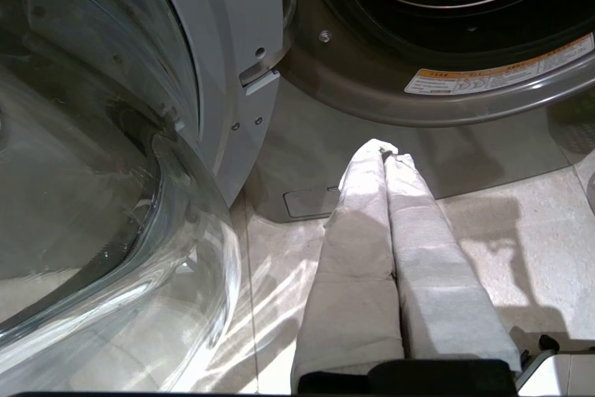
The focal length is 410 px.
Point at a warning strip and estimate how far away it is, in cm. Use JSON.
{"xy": [500, 73], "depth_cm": 50.8}
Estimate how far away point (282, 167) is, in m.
0.568
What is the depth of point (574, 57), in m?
0.512
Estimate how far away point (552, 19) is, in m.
0.489
